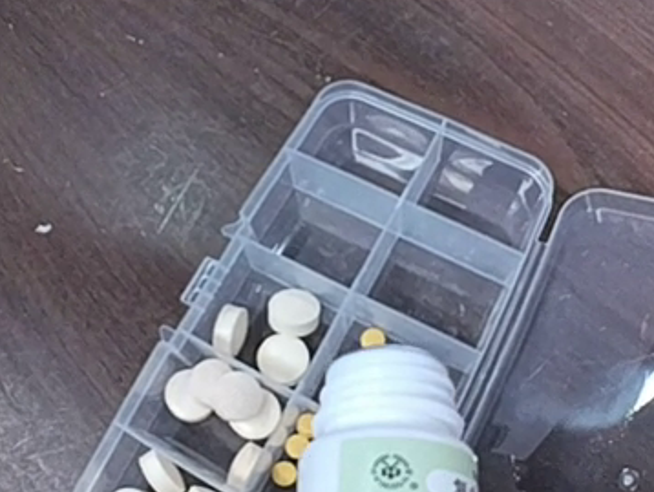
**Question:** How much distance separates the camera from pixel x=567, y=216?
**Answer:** 14.4 centimeters.

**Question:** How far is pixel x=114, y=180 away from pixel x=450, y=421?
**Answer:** 12.0 centimeters.

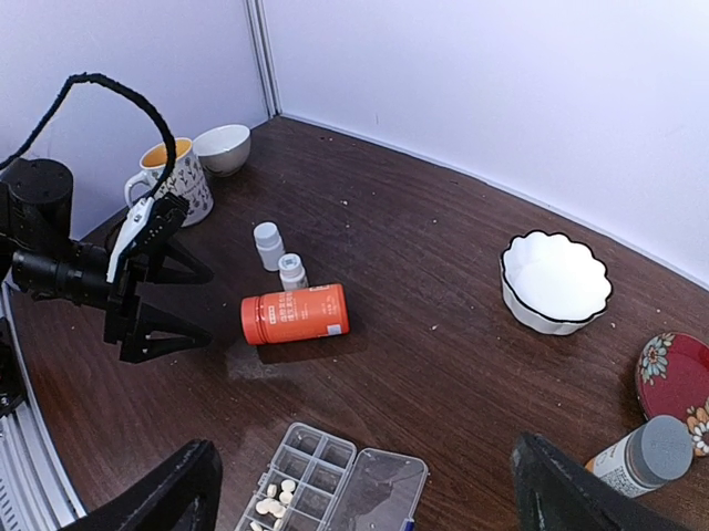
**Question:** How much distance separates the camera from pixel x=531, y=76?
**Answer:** 45.6 centimeters.

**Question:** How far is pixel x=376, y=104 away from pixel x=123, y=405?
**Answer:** 63.8 centimeters.

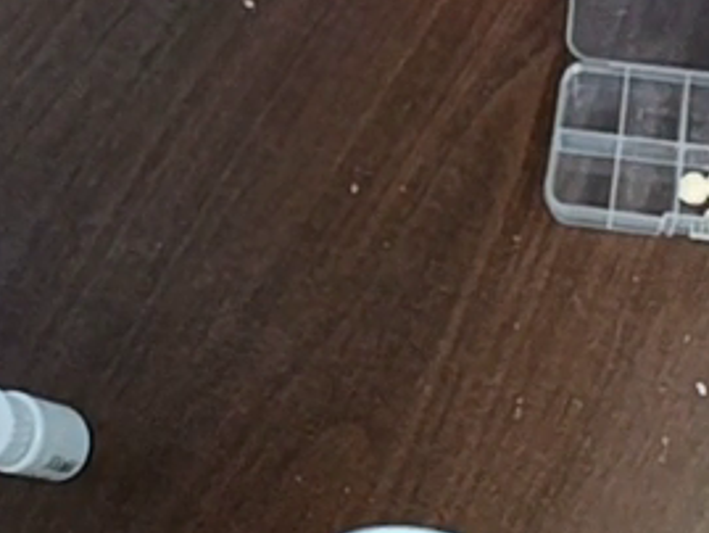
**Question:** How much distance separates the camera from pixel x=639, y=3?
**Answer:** 34.4 centimeters.

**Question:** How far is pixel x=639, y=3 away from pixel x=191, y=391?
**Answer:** 24.6 centimeters.

